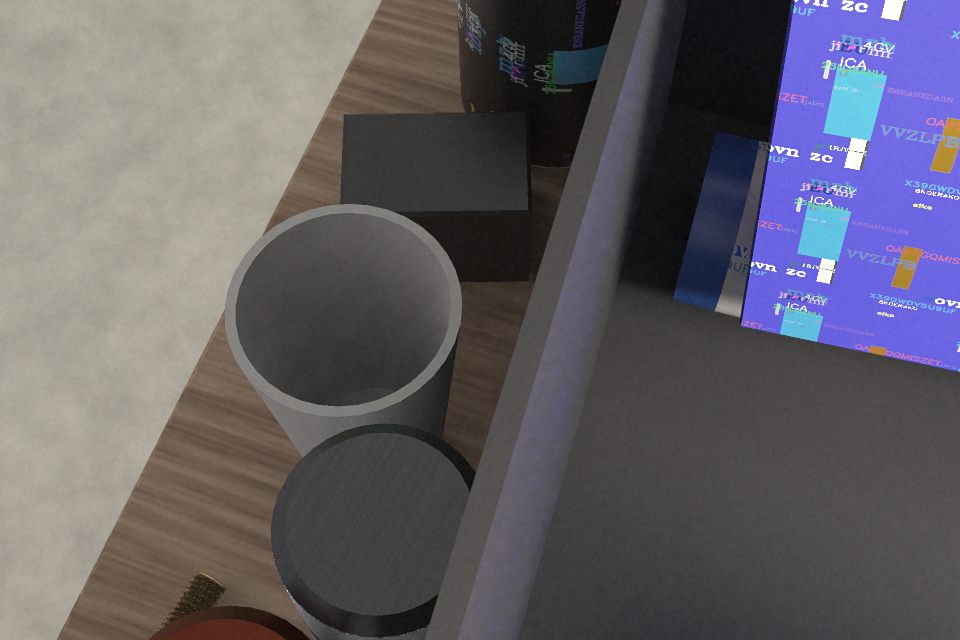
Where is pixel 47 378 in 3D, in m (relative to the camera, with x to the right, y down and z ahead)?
(-0.438, 0.059, 1.350)

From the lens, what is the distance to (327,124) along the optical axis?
52.7cm

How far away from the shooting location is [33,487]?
1.299 meters

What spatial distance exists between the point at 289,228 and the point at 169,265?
106.1cm

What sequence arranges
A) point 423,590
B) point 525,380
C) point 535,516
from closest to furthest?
point 525,380, point 423,590, point 535,516

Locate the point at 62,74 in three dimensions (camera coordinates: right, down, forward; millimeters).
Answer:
(-474, -279, 1515)

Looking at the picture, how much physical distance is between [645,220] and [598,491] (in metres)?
0.109

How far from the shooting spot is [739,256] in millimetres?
439

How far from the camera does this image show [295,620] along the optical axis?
44.1cm

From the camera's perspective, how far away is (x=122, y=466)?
1308 mm

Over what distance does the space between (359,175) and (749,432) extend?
0.162 meters

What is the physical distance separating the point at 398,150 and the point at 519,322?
78 mm

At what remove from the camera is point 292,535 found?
1.035 feet

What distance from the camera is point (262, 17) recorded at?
5.076 ft

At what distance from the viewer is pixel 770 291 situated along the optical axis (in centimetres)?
39.1

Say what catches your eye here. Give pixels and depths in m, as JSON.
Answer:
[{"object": "can", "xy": [370, 531], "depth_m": 0.316}]

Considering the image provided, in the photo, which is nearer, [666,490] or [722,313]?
[666,490]

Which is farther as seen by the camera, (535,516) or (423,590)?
(535,516)
